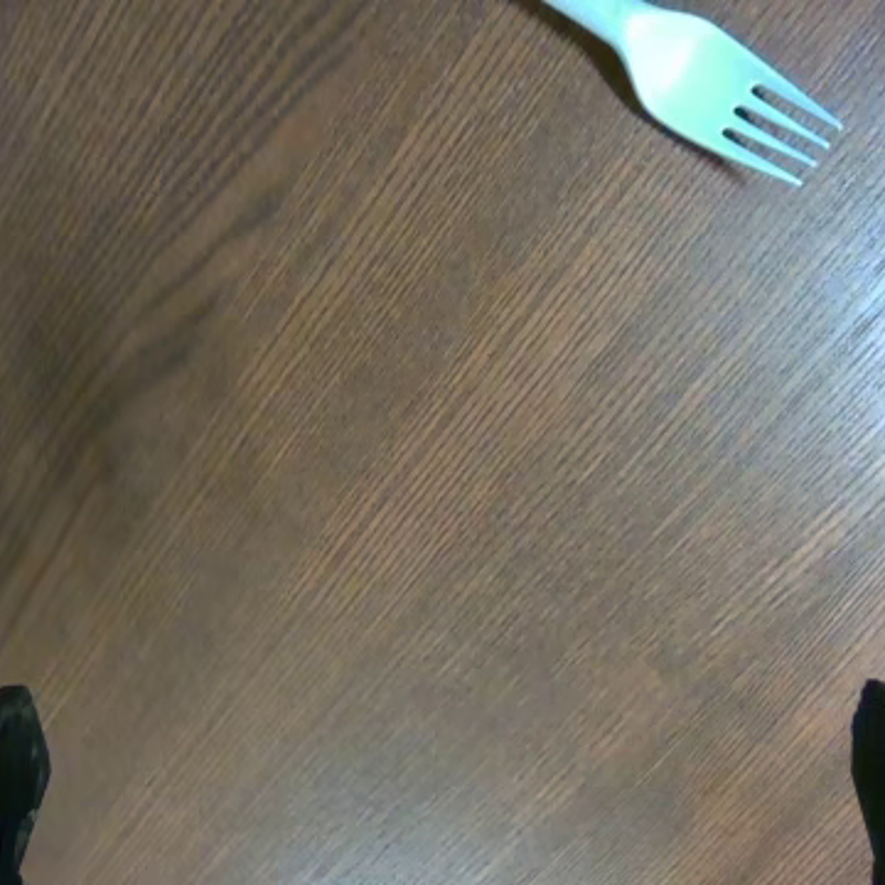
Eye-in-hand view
Prompt: lateral delta fingertips to the white plastic fork
Round it.
Response: 7 centimeters right

Prompt: To have my jaws aim straight at the white plastic fork, which way in my camera view: up or down?
Response: Up

Prompt: I want to know how far the white plastic fork is from the camera. Round it.
Response: Approximately 20 centimeters

